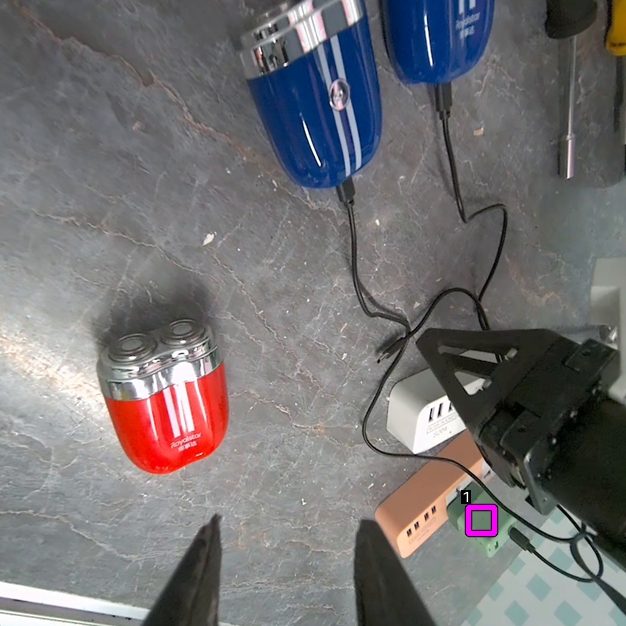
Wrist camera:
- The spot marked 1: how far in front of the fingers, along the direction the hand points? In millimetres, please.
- ~184 mm
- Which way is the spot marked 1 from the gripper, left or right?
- right
